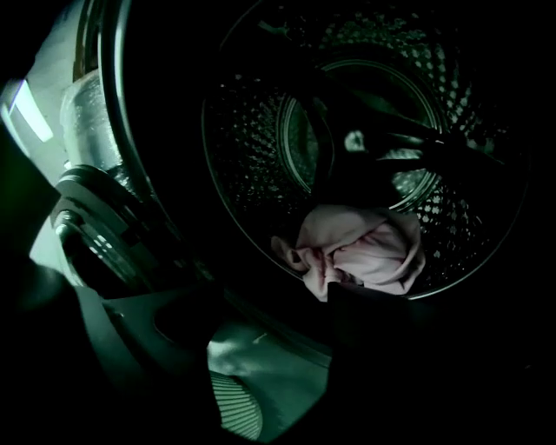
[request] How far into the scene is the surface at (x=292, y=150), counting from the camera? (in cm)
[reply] approx. 45.4 cm
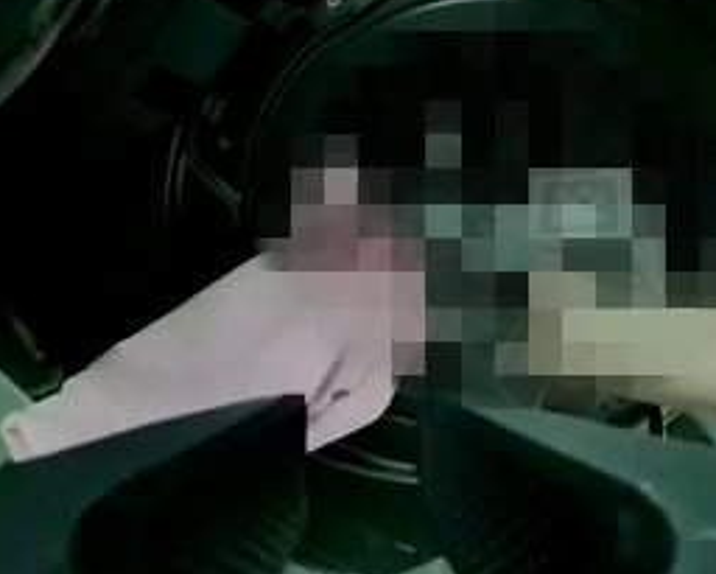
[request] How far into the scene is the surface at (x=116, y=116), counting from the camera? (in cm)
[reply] approx. 22.5 cm
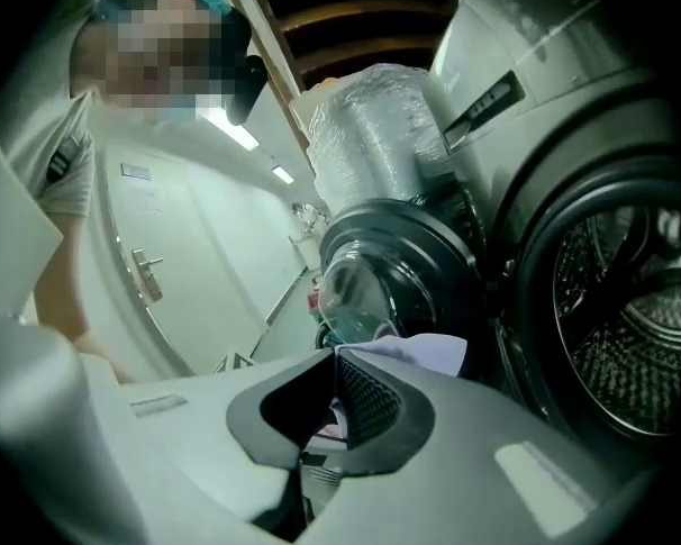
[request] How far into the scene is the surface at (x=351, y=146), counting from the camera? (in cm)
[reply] approx. 40.4 cm
